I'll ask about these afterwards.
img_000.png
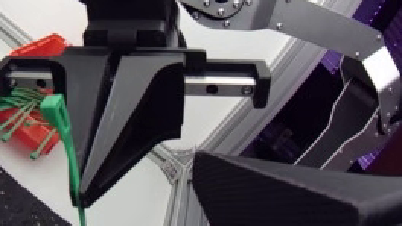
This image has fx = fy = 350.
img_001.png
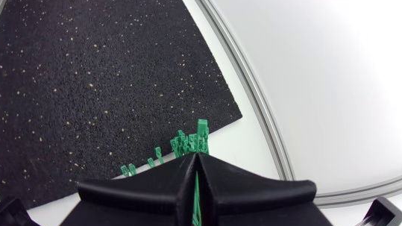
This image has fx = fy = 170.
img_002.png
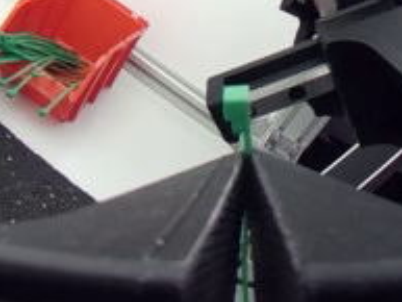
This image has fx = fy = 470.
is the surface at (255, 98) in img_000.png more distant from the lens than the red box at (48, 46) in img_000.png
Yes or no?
no
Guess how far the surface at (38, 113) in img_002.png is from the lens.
The depth of the surface at (38, 113) in img_002.png is 62.4 centimeters.
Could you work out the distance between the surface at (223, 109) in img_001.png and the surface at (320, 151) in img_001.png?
The vector from the surface at (223, 109) in img_001.png to the surface at (320, 151) in img_001.png has a length of 33.2 centimeters.
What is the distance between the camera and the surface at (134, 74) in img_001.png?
In camera coordinates, the surface at (134, 74) in img_001.png has a depth of 31.2 centimeters.
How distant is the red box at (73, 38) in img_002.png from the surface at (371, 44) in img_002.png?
The actual distance between the surface at (371, 44) in img_002.png and the red box at (73, 38) in img_002.png is close to 69.3 centimeters.
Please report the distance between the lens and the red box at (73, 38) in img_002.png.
The depth of the red box at (73, 38) in img_002.png is 75.7 centimeters.
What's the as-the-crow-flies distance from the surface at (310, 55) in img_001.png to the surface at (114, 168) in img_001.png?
The vector from the surface at (310, 55) in img_001.png to the surface at (114, 168) in img_001.png has a length of 52.0 centimeters.
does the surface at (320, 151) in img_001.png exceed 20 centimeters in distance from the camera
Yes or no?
yes
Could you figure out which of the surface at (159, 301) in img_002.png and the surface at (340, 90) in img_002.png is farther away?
Comparing the surface at (340, 90) in img_002.png and the surface at (159, 301) in img_002.png, the more distant object is the surface at (340, 90) in img_002.png.
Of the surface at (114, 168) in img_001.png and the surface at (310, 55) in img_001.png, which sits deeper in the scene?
Between the surface at (310, 55) in img_001.png and the surface at (114, 168) in img_001.png, the one that lies farther from the camera is the surface at (310, 55) in img_001.png.
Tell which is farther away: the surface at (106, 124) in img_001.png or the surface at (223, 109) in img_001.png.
Depth comparison of the surface at (106, 124) in img_001.png and the surface at (223, 109) in img_001.png: the farther is the surface at (223, 109) in img_001.png.
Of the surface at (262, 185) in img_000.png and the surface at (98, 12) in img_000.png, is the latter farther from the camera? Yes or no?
yes
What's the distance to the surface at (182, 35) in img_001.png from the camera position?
From the lens, the surface at (182, 35) in img_001.png is about 42.1 centimeters away.
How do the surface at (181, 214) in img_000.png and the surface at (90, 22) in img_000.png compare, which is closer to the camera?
Measured from the camera, the closer of the surface at (181, 214) in img_000.png and the surface at (90, 22) in img_000.png is the surface at (90, 22) in img_000.png.
